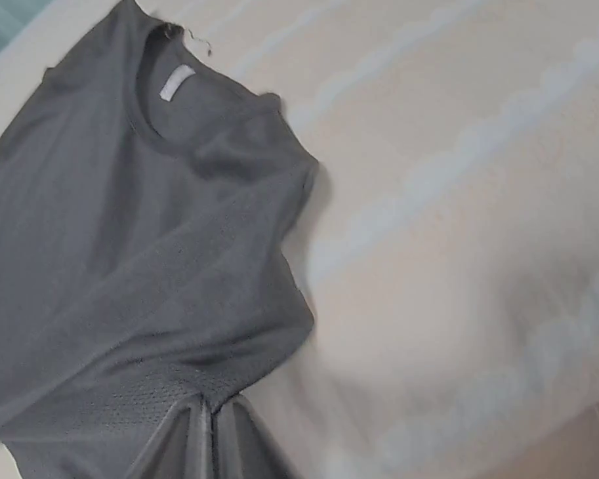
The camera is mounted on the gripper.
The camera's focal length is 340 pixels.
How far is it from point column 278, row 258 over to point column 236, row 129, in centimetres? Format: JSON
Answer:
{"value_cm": 7.7}
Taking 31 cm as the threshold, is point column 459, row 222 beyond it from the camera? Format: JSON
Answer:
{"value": false}
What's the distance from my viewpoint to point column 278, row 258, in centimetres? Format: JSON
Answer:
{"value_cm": 13.4}
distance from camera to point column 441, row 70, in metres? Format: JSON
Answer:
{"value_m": 0.160}
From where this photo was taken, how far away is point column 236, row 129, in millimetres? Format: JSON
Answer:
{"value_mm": 169}
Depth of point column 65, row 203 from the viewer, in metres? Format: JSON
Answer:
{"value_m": 0.203}
